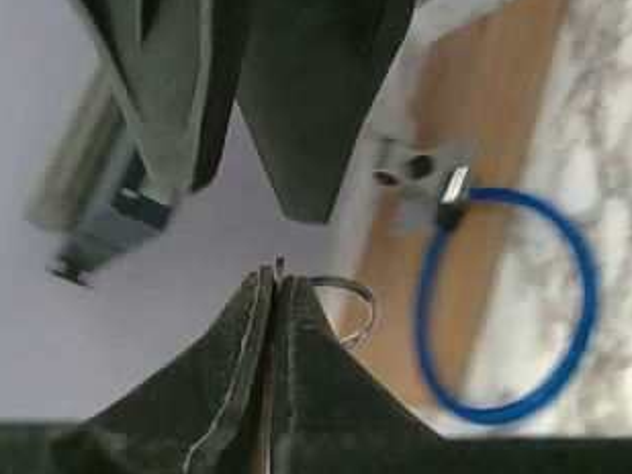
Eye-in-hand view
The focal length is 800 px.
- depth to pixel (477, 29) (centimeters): 88.6
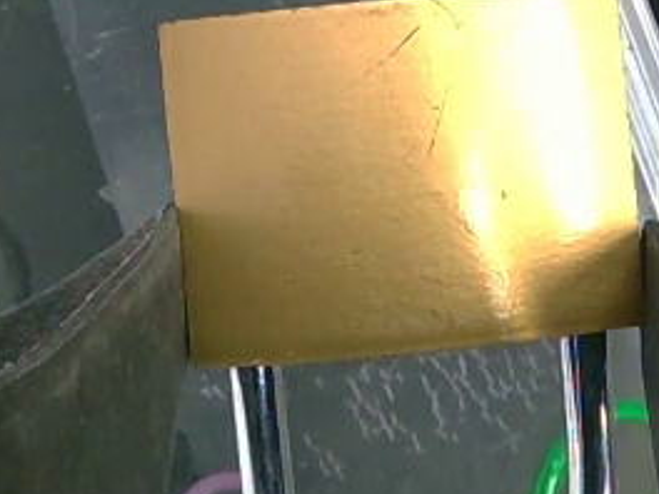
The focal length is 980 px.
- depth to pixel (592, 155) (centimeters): 13.3
